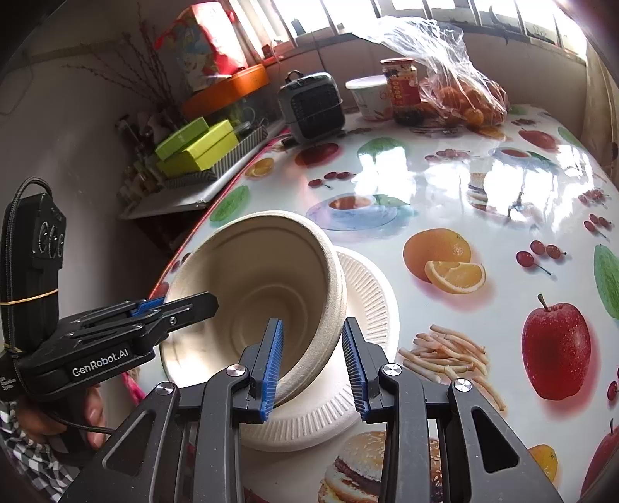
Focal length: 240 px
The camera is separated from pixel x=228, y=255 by 7.0 in.
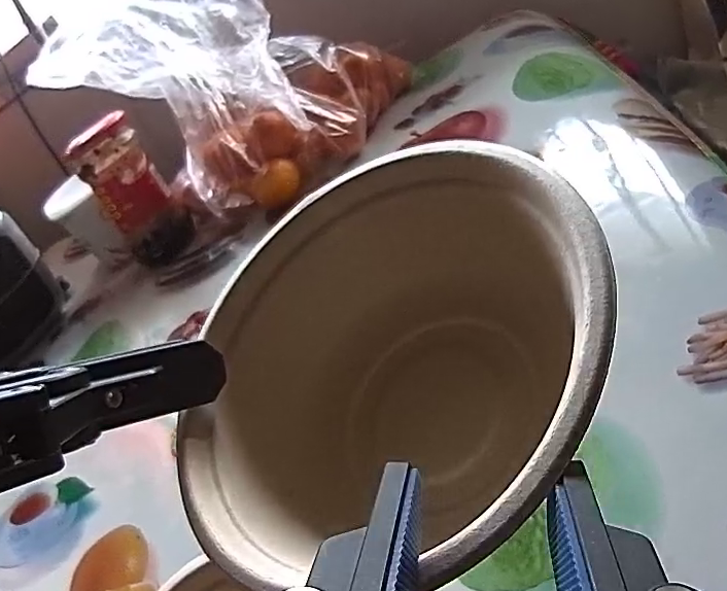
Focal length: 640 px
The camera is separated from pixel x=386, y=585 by 3.3 in.
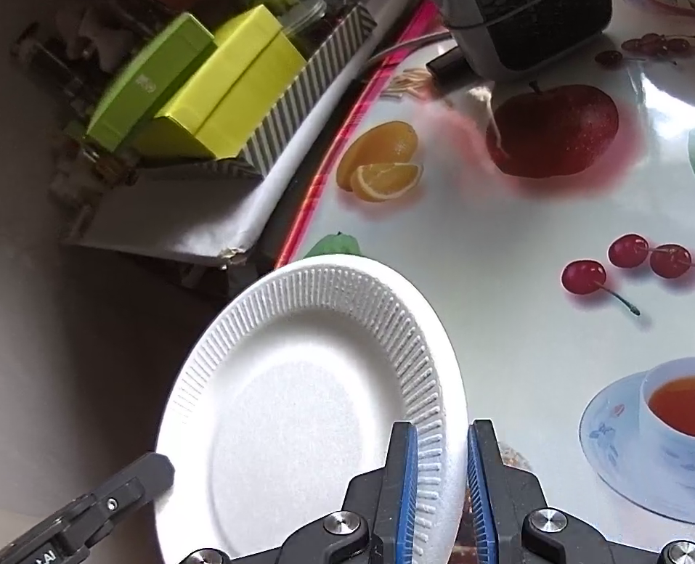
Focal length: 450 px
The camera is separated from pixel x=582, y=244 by 7.5 in.
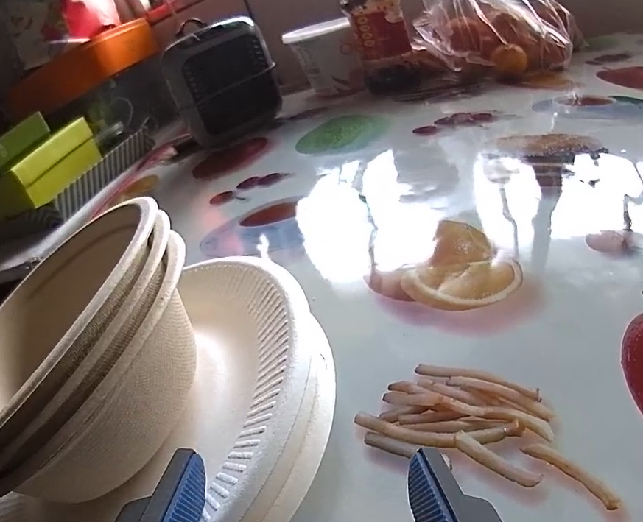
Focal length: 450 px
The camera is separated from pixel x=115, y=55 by 25.5 in.
